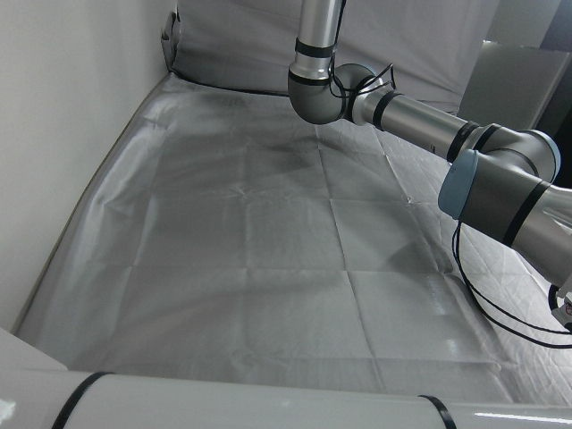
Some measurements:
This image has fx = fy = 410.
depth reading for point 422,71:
51.5 inches
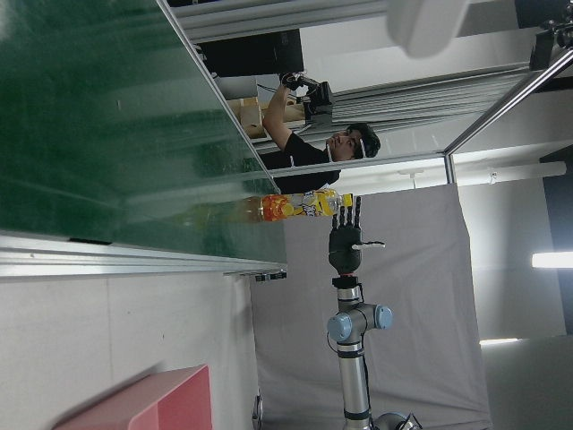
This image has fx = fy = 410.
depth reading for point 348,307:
53.3 inches
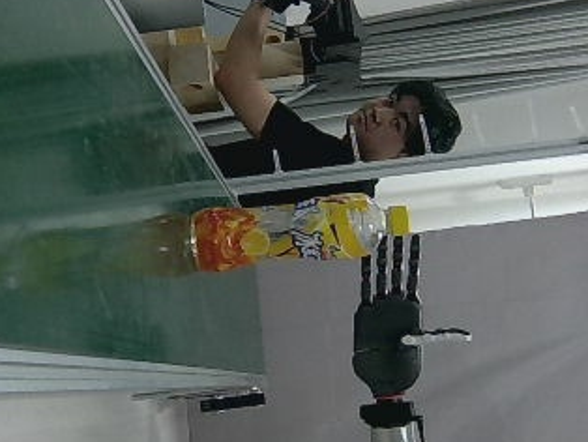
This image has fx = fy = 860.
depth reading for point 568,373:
68.5 inches
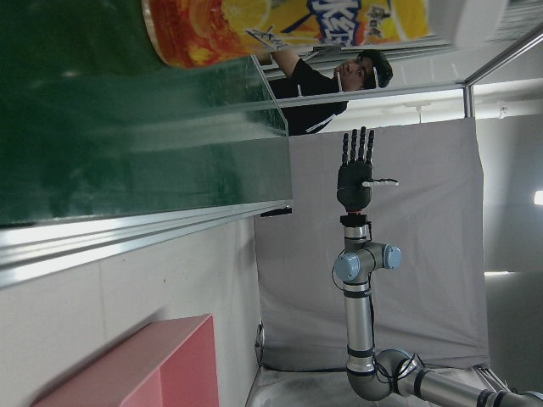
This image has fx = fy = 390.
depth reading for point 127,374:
17.3 inches
